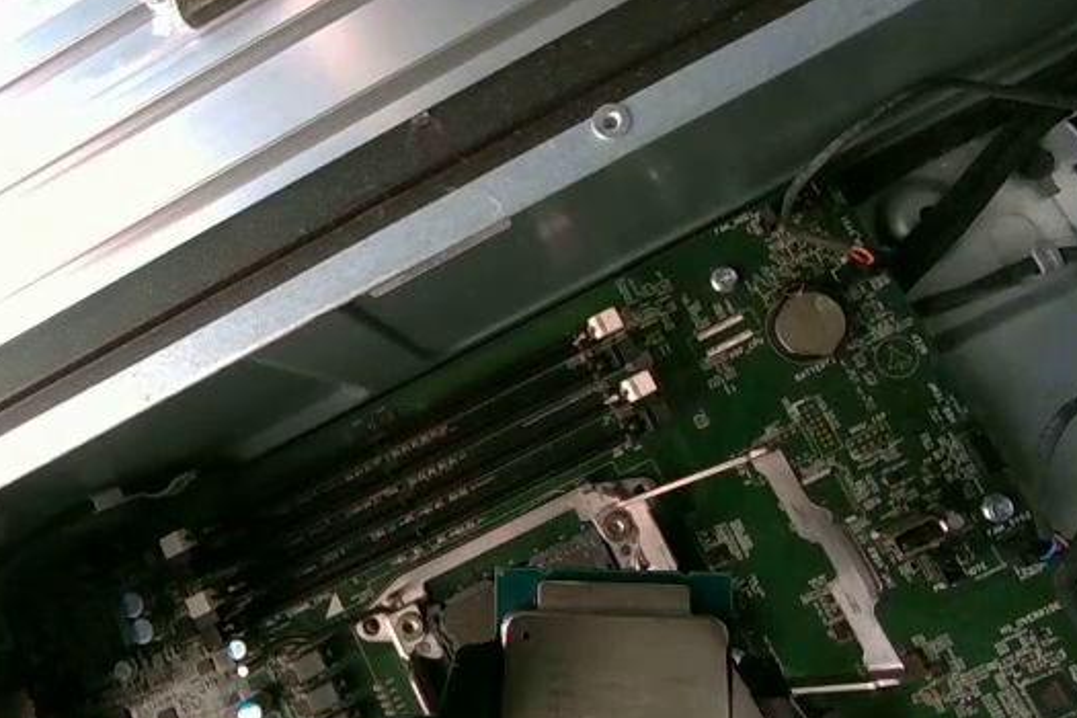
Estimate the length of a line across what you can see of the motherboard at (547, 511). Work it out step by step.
Real size ≈ 26.9 cm
Edges: (140, 521), (1024, 500)
Apparent size = √((1024 - 140)² + (521 - 500)²) = 884 px
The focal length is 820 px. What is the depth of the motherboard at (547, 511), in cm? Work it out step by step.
Distance = focal length · real size / apparent size = 820 · 26.9 / 884 = 25.0 cm
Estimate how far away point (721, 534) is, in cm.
24.1
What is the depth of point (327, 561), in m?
0.258
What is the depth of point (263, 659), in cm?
25.8
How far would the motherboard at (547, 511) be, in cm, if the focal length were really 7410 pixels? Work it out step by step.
Distance = focal length · real size / apparent size = 7410 · 26.9 / 884 = 225.5 cm
